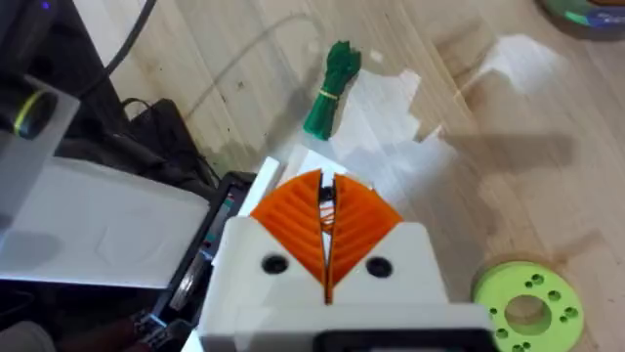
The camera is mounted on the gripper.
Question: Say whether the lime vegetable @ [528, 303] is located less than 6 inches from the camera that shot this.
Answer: No

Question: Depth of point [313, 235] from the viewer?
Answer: Around 6.0 inches

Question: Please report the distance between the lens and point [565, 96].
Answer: Around 12.8 inches

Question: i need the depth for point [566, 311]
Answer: Around 12.7 inches

